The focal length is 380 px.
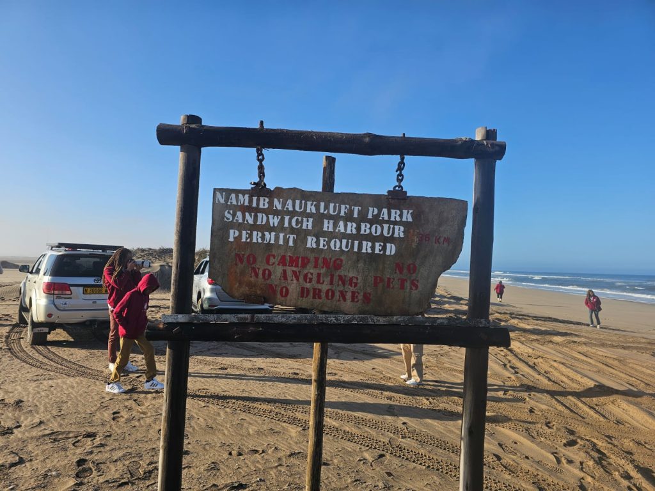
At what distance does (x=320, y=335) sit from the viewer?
2.35 metres

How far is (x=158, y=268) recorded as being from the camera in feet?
60.0

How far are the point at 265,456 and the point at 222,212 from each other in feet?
7.95

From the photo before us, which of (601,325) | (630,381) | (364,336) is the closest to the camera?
(364,336)

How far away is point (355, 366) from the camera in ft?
22.4

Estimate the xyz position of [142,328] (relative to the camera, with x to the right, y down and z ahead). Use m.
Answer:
(-2.57, 1.16, 5.25)

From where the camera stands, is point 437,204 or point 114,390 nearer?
point 437,204

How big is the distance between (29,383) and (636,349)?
12.6m

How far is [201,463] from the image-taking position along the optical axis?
3354 mm

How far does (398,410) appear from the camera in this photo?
4836 mm

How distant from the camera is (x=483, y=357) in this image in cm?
249

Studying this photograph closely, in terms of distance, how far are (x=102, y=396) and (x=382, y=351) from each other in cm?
531

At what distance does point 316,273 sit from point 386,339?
0.61 metres

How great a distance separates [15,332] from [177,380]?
27.1 ft

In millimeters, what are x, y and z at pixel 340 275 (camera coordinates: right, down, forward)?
(86, 200, 2484)

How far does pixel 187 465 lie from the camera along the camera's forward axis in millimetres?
3309

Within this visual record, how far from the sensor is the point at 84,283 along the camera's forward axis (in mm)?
6910

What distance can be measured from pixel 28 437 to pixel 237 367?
3.08 meters

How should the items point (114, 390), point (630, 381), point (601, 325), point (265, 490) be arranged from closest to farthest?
point (265, 490)
point (114, 390)
point (630, 381)
point (601, 325)

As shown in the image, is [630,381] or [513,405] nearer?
[513,405]

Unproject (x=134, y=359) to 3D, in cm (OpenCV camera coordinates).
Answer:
(-338, 200, 660)

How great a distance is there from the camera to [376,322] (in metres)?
2.37
